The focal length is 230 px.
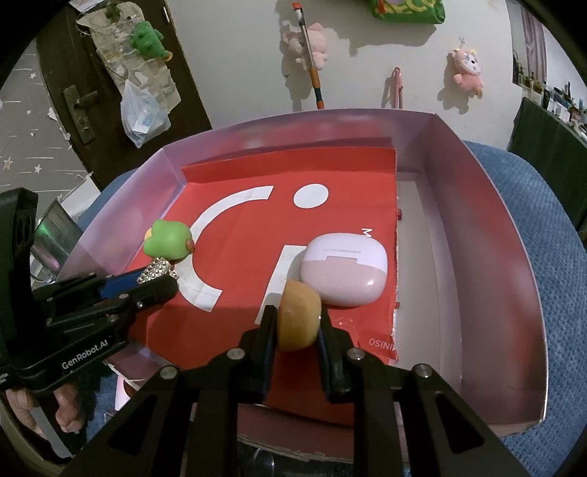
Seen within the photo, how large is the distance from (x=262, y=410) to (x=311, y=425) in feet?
0.095

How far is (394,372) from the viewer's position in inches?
2.75

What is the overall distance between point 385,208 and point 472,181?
0.078 metres

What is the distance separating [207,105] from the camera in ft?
3.443

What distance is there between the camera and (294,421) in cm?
9.4

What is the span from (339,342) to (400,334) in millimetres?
50

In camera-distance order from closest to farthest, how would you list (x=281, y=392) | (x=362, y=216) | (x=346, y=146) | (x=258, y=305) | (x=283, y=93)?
(x=281, y=392) → (x=258, y=305) → (x=362, y=216) → (x=346, y=146) → (x=283, y=93)

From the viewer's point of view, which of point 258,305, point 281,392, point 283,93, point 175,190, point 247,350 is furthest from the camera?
point 283,93

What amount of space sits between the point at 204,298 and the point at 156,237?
0.226 feet

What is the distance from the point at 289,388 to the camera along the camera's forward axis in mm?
107

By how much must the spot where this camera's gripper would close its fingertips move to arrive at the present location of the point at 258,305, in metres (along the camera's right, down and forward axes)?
(-0.024, -0.003, 0.016)

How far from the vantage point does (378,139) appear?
17.6 centimetres

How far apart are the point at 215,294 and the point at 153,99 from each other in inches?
35.77

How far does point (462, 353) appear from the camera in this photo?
93mm

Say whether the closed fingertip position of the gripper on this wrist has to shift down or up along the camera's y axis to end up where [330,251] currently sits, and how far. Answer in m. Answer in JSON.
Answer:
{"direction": "up", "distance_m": 0.038}

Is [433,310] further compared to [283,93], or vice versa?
[283,93]

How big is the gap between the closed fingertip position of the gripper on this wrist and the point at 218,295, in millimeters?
63

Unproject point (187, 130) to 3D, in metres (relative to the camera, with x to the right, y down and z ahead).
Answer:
(-0.569, -0.662, 0.972)

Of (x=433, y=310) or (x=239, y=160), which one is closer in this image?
(x=433, y=310)

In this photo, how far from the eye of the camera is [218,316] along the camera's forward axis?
0.146m

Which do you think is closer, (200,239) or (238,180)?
(200,239)

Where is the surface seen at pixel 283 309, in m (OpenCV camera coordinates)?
(-0.005, 0.024, 0.098)

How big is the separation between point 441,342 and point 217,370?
118 millimetres

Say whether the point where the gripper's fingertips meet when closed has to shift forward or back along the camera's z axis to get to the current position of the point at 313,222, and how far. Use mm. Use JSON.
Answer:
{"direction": "forward", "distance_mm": 51}

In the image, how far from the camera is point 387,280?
132mm

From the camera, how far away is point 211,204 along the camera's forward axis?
0.230 metres

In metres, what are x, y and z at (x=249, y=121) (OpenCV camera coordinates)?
(-0.044, -0.133, 0.193)
